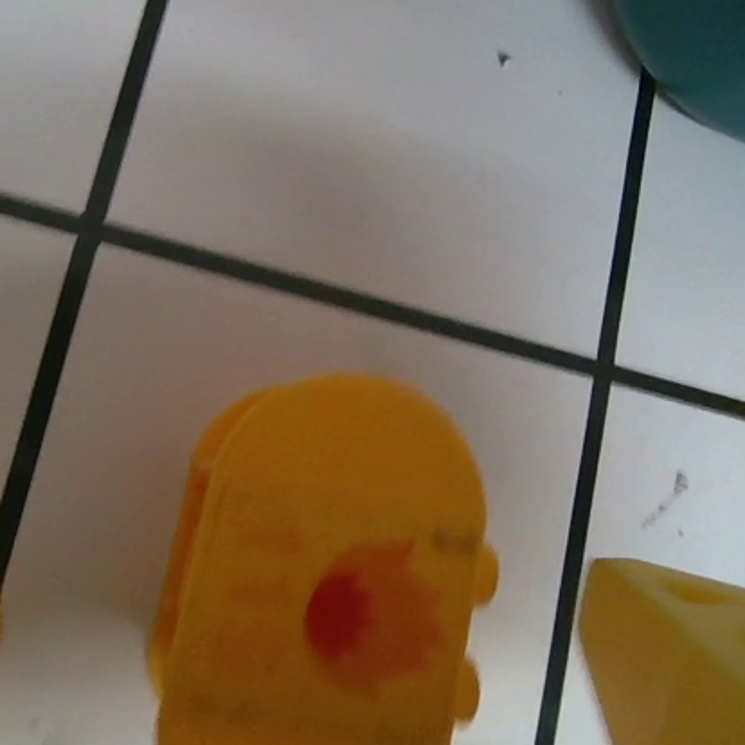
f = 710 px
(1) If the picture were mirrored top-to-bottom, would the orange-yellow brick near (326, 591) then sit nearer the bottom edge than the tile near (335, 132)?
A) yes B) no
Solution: B
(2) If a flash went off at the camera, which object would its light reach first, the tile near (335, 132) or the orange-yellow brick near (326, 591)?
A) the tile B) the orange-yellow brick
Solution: B
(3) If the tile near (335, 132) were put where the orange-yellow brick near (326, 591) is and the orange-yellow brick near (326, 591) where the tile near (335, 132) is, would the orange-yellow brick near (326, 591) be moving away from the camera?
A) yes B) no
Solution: A
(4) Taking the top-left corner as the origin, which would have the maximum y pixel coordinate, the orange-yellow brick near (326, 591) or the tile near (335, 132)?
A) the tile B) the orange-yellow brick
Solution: B
